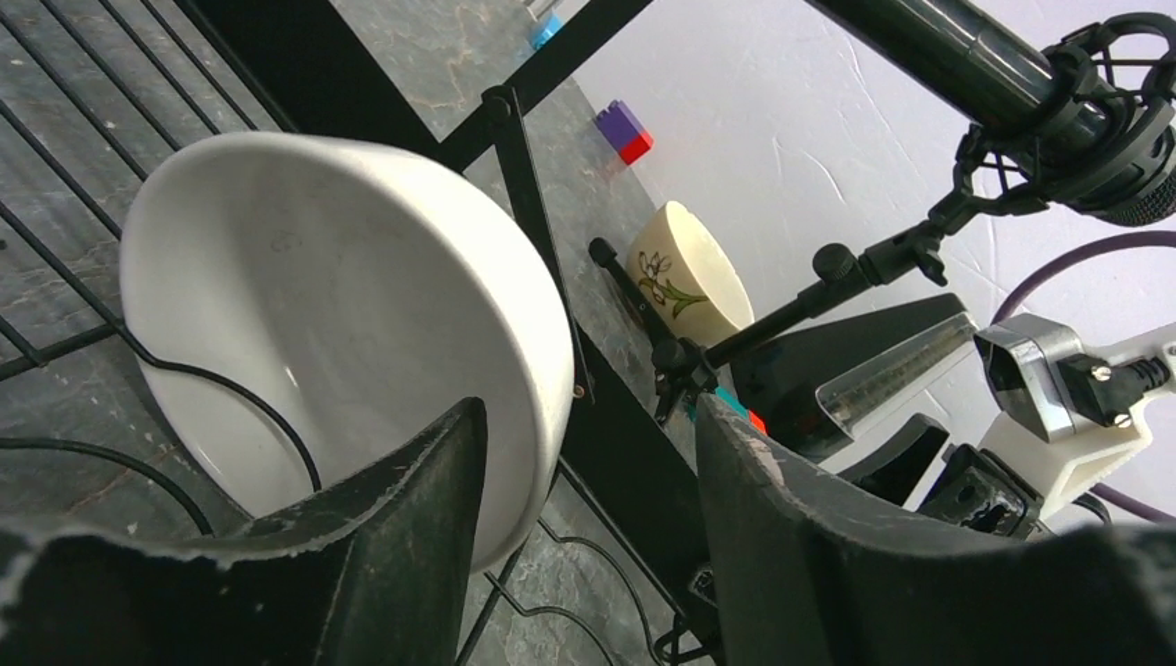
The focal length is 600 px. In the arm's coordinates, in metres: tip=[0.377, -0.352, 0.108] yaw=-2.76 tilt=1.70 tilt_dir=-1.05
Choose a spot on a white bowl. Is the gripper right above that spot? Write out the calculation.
White bowl: pixel (332, 276)
Going straight down, the gripper lands at: (367, 551)
Gap right in the image ≈ -0.061 m
Gap up in the image ≈ 0.032 m
Image right, in the arm's axes = (cos(yaw), sin(yaw)) = (cos(-2.76), sin(-2.76)) = (-0.928, -0.372)
Image up, in the arm's axes = (-sin(yaw), cos(yaw)) = (0.372, -0.928)
Move = gap right × image right + gap up × image up = -0.061 × (-0.928, -0.372) + 0.032 × (0.372, -0.928) = (0.069, -0.007) m
Goal = tip + move = (0.377, -0.352) + (0.069, -0.007) = (0.446, -0.359) m
Length of the move = √(0.069² + (-0.007)²) = 0.069 m
Lined up (within 0.02 m)? 0.069 ≥ 0.02, so no
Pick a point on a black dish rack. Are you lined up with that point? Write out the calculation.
Black dish rack: pixel (79, 75)
Going straight down, the gripper lands at: (367, 551)
Gap right in the image ≈ -0.150 m
Gap up in the image ≈ 0.100 m
Image right, in the arm's axes = (cos(yaw), sin(yaw)) = (cos(-2.76), sin(-2.76)) = (-0.928, -0.372)
Image up, in the arm's axes = (-sin(yaw), cos(yaw)) = (0.372, -0.928)
Move = gap right × image right + gap up × image up = -0.150 × (-0.928, -0.372) + 0.100 × (0.372, -0.928) = (0.176, -0.037) m
Goal = tip + move = (0.377, -0.352) + (0.176, -0.037) = (0.553, -0.389) m
Length of the move = √(0.176² + (-0.037)²) = 0.180 m
Lined up (within 0.02 m)? 0.180 ≥ 0.02, so no
